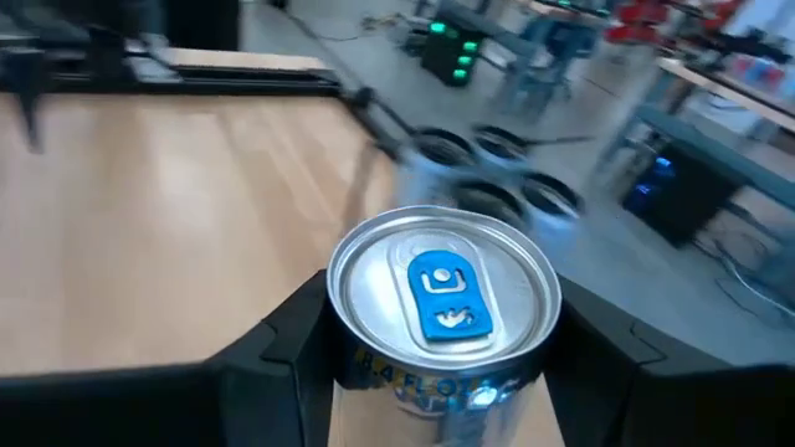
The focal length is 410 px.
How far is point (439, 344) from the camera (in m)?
0.079
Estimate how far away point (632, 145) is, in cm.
286.2
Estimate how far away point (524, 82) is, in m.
3.309
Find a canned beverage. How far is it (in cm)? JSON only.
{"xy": [442, 284], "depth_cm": 9.0}
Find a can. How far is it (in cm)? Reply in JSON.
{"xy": [437, 157], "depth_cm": 31.7}
